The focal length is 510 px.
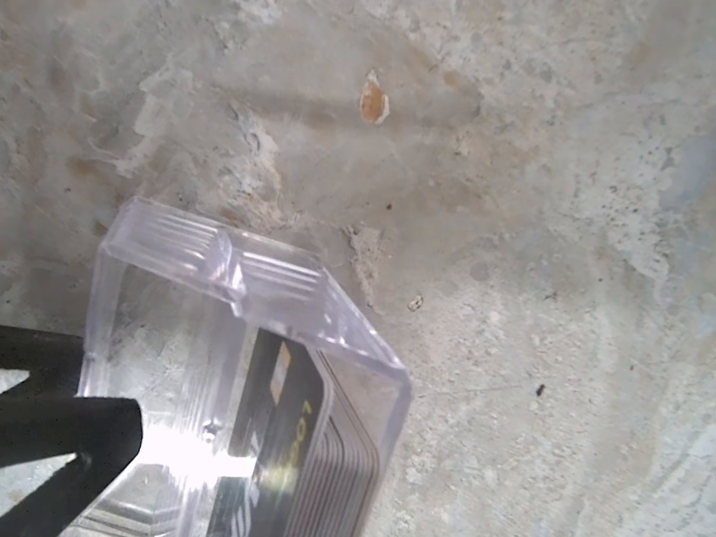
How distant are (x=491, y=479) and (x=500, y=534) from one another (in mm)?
19

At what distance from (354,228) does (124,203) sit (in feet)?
0.224

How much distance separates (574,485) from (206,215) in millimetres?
138

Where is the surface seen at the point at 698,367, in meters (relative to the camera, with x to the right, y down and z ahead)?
(0.099, 0.028, 0.158)

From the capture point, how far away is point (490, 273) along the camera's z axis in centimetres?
15.3

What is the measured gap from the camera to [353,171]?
147mm

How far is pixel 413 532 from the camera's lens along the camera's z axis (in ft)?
0.551

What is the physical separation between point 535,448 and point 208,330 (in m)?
0.107

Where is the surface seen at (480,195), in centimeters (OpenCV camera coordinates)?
(3.4, -1.8, 14.9)

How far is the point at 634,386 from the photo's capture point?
15.9 cm

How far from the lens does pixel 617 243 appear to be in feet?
0.496

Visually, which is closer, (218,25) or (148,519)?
(218,25)

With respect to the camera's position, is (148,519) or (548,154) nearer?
(548,154)

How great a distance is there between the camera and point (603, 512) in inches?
6.55

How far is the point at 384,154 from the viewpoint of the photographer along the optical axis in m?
0.147

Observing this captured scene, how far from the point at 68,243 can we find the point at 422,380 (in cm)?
11.5

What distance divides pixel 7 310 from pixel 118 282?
3.9 centimetres

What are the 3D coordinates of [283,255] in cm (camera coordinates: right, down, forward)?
(-2.3, -0.3, 15.2)

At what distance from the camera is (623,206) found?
149mm

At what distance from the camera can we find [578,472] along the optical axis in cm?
16.4
